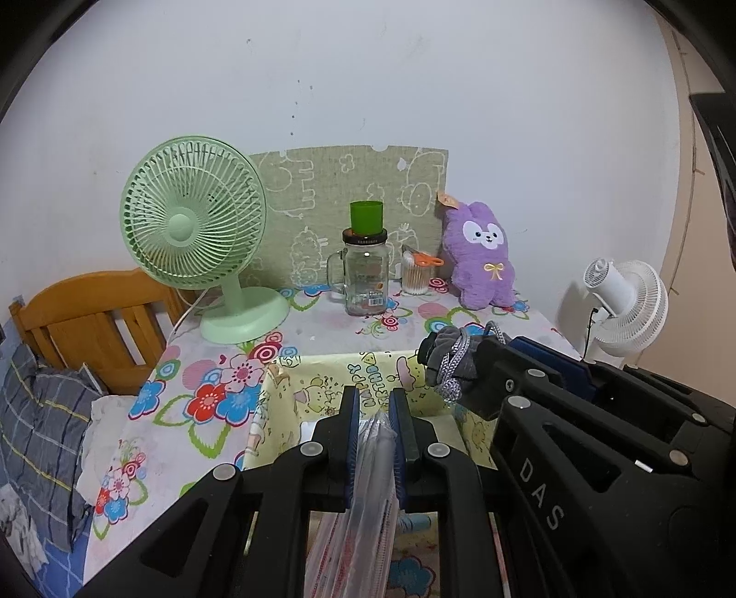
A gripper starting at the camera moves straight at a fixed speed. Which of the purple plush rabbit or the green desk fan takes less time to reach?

the green desk fan

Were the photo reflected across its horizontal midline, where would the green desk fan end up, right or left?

left

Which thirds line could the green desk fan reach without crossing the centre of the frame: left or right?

left

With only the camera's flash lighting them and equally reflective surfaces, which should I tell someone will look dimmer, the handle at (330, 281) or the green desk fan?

the handle

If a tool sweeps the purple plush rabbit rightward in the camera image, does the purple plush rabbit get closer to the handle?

no

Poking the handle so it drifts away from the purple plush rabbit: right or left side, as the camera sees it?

right

